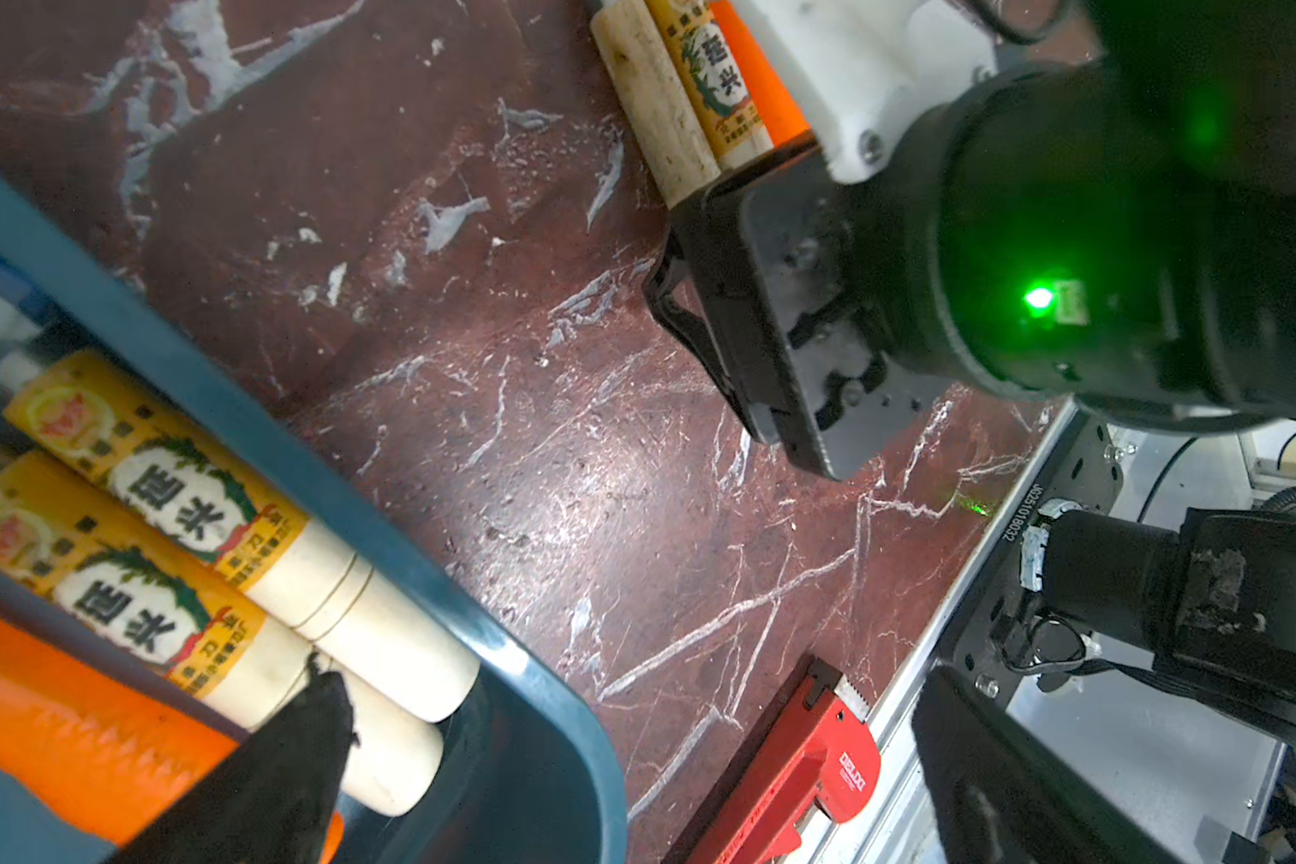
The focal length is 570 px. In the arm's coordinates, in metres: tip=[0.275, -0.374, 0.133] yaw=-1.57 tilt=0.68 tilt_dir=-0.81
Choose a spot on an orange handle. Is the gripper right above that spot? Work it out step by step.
Orange handle: pixel (102, 751)
Spot straight below the gripper: (462, 519)
Gap right in the picture ≈ -0.088 m
Gap up in the picture ≈ -0.034 m
Picture right, in the arm's axes = (cos(yaw), sin(yaw)) = (cos(-1.57), sin(-1.57)) = (0.001, -1.000)
Picture up, in the arm's axes = (-sin(yaw), cos(yaw)) = (1.000, 0.001)
Move = gap right · picture right + gap up · picture up = -0.088 · (0.001, -1.000) + (-0.034) · (1.000, 0.001) = (-0.034, 0.088) m
Goal = tip + move = (0.275, -0.374) + (-0.034, 0.088) = (0.241, -0.286) m
Length of the move = √((-0.034)² + 0.088²) = 0.094 m
Lined up (within 0.02 m)? 0.094 ≥ 0.02, so no
